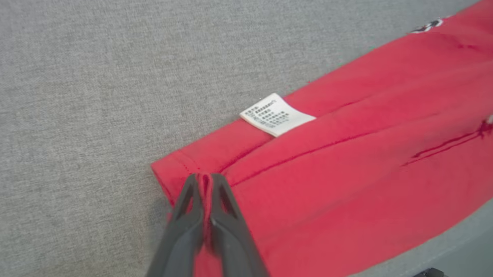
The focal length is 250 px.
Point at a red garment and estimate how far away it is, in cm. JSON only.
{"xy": [356, 186], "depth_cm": 14.3}
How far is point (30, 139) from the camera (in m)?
0.133
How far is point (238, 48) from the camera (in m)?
0.165
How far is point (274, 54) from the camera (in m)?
0.170
